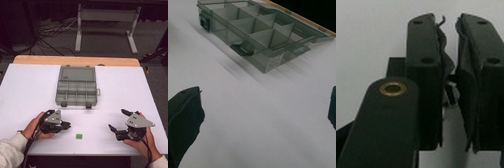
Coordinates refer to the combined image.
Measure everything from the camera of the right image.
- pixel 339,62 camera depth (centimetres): 12.0
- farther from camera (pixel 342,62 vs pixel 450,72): pixel 342,62
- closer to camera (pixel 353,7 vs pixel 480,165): pixel 480,165
